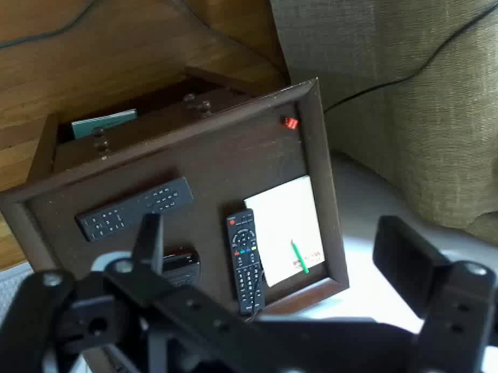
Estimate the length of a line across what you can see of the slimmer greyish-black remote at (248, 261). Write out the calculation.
Actual size ≈ 5.0 cm
Opposite edges: (232, 265), (260, 260)
Size in pixels = √((260 − 232)² + (265 − 260)²) = 28 px
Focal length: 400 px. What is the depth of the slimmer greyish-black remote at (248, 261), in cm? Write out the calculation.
Distance from the camera = focal length × actual size / size in pixels = 400 × 5.0 / 28 = 71.4 cm
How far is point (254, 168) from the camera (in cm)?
66.5
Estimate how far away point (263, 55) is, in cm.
132.4
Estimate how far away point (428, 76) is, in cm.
70.5
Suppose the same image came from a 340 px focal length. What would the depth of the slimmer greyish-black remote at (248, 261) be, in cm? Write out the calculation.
Distance from the camera = focal length × actual size / size in pixels = 340 × 5.0 / 28 = 60.7 cm
